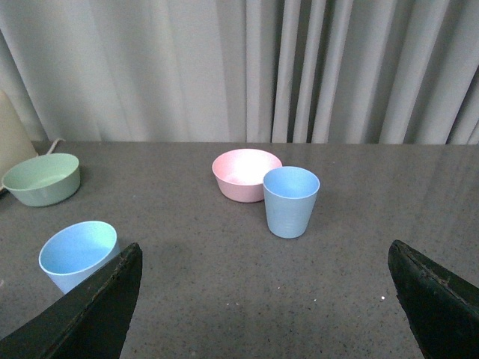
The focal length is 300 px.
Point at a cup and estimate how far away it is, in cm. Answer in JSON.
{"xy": [292, 187], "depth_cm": 44.1}
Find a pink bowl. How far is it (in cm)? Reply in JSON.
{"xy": [240, 170], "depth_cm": 56.2}
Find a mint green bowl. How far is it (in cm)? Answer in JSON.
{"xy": [32, 190], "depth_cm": 46.6}
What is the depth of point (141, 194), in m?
0.522
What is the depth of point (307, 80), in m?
0.595
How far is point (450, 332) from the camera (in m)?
0.074
